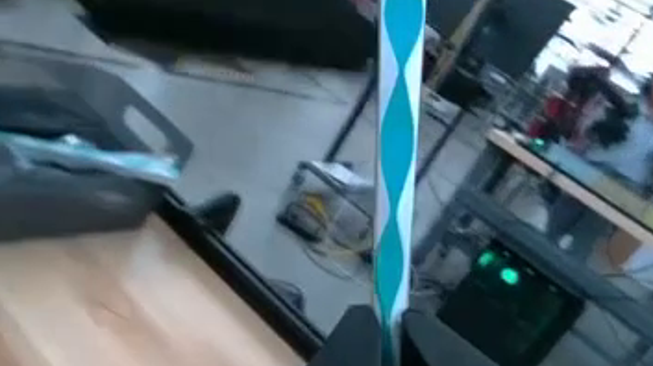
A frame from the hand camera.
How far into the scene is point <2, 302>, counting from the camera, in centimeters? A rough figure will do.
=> Roughly 36 centimeters from the viewpoint.
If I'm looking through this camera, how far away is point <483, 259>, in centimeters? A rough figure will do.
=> Its depth is about 269 centimeters.
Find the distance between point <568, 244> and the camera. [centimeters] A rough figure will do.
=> It's roughly 287 centimeters from the lens.
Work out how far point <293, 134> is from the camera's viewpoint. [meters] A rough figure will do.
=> Roughly 4.11 meters from the viewpoint.
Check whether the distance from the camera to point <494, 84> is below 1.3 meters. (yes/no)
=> No.
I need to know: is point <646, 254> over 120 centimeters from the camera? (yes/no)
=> Yes.
